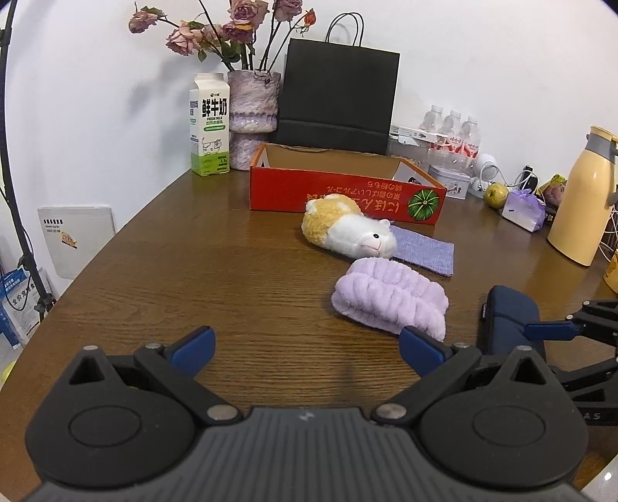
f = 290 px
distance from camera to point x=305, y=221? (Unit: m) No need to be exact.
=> Estimated at 0.34 m.
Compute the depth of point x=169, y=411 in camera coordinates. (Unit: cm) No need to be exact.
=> The depth is 5 cm.
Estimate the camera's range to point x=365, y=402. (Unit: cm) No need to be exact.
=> Roughly 18 cm.
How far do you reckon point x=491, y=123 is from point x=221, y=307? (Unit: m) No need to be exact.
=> Somewhere around 0.88 m.
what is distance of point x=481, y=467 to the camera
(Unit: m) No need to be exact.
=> I'd say 0.04 m.
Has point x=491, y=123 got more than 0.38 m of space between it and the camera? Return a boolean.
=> true
